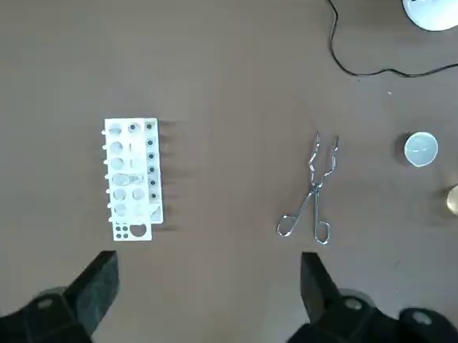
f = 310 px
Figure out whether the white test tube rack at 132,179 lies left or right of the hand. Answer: left
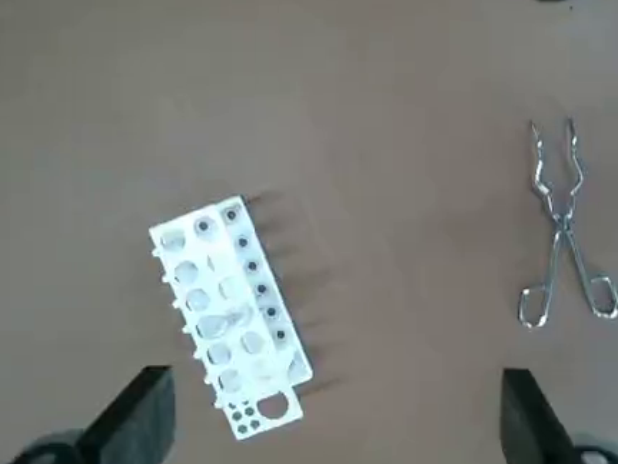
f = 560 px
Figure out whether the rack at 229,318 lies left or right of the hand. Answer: left
